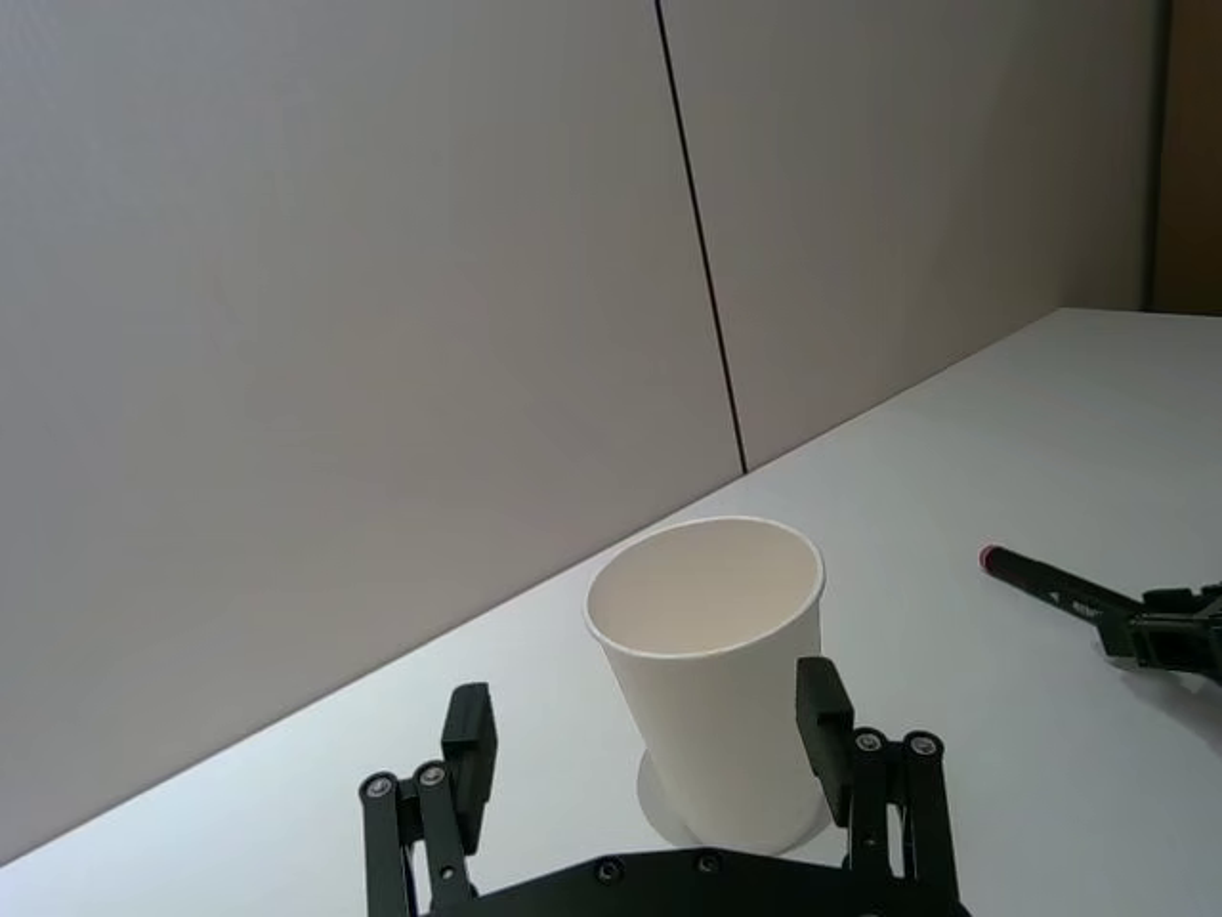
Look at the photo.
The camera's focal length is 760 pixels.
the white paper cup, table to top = 4.5 inches.
